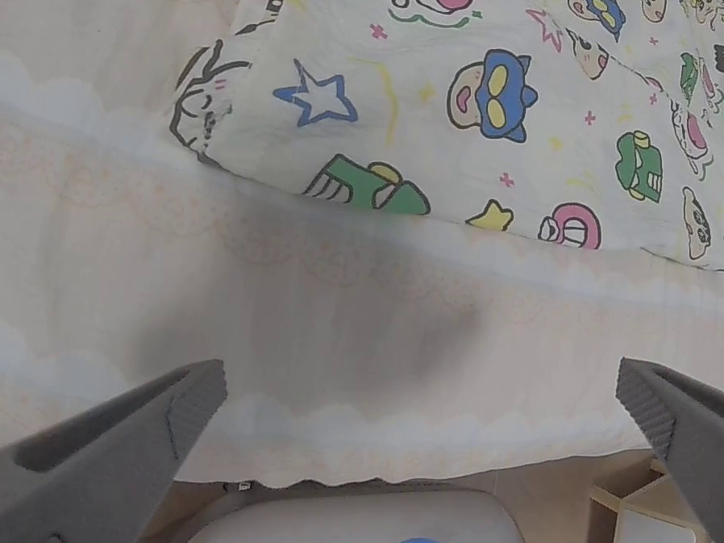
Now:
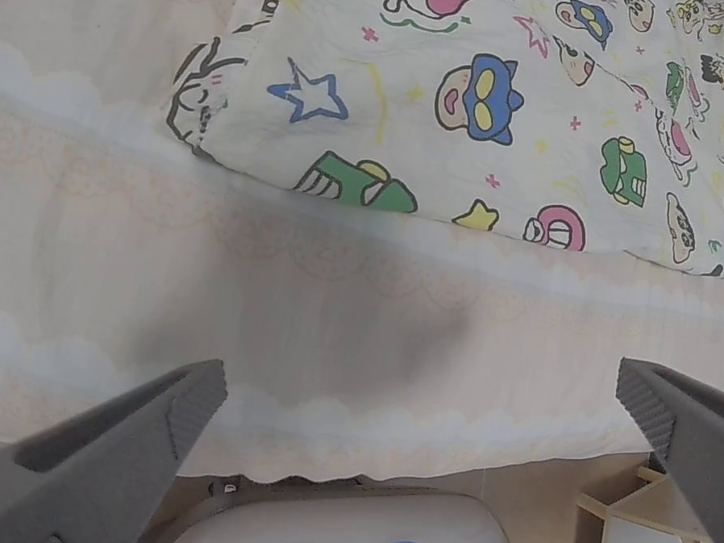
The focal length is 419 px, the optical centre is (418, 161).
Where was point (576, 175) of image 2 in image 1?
[591, 171]
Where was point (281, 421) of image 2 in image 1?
[294, 428]
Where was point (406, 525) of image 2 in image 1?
[420, 522]
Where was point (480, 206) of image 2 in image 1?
[494, 206]
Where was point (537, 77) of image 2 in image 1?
[551, 72]
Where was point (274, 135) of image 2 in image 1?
[281, 140]
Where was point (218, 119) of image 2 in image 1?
[222, 124]
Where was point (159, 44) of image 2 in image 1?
[161, 47]
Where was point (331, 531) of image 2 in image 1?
[346, 528]
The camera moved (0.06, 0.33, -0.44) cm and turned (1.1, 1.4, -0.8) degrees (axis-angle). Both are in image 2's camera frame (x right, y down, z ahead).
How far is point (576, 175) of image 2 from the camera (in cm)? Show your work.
In image 1: (591, 171)
Lens distortion: small
Without the rotation = (591, 171) rotated by (-1.1, -1.4, 0.8) degrees = (579, 181)
Shift in y = 181 − 175 = 6 px, too small to triangulate
Depth ≈ 22.0 cm
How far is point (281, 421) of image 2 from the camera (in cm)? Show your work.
In image 1: (294, 428)
Lens distortion: too large to triangulate
Depth ≈ 12.8 cm
